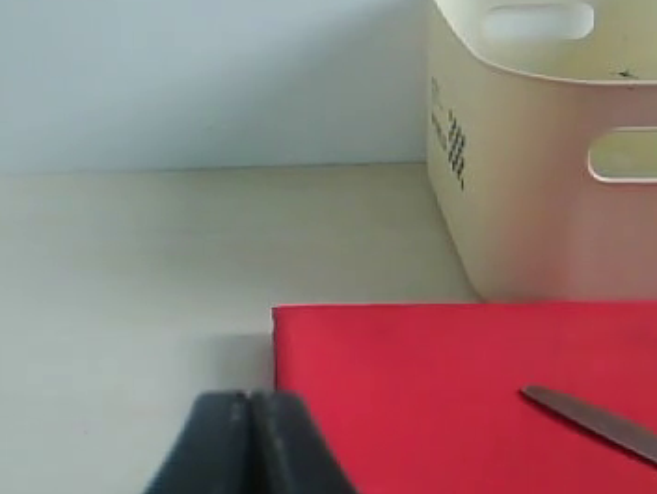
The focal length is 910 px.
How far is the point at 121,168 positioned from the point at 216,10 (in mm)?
132

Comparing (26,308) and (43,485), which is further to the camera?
(26,308)

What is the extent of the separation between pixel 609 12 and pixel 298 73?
205mm

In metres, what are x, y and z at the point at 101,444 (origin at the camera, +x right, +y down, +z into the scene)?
(-0.097, 0.084, 0.388)

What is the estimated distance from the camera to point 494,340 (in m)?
0.422

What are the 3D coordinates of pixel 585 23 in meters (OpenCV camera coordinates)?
(0.171, -0.150, 0.631)

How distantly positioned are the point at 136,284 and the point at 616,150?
0.259 m

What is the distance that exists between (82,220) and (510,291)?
26.9 cm

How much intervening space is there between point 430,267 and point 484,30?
19.2cm

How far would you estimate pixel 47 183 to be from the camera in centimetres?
61.8

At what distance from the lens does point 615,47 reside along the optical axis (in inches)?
24.50

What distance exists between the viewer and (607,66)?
24.80 inches

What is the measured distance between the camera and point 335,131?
63.3 cm

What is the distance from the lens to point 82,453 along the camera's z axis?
0.382 meters

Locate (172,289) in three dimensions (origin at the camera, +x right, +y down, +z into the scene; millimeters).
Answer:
(-85, 24, 496)

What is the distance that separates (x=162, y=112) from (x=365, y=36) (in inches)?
5.74

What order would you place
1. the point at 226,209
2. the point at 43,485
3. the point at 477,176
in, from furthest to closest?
the point at 226,209 > the point at 477,176 > the point at 43,485

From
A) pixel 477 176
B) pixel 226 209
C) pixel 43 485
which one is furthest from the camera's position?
pixel 226 209

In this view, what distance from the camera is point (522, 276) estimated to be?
449mm

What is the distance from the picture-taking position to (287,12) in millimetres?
589

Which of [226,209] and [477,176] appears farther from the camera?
[226,209]

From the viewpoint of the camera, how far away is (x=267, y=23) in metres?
0.591
